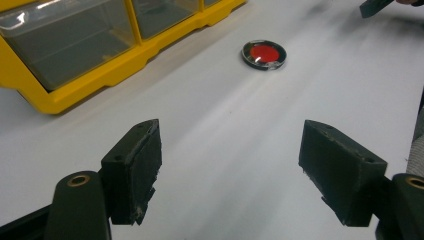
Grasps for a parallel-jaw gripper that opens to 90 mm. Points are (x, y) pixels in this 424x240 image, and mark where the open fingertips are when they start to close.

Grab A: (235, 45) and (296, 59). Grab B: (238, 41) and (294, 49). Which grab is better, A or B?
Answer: A

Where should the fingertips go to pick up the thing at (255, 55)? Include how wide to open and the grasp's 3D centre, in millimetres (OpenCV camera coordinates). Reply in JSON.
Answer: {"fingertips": [[234, 51], [293, 62]], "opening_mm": 83, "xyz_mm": [74, -88, 305]}

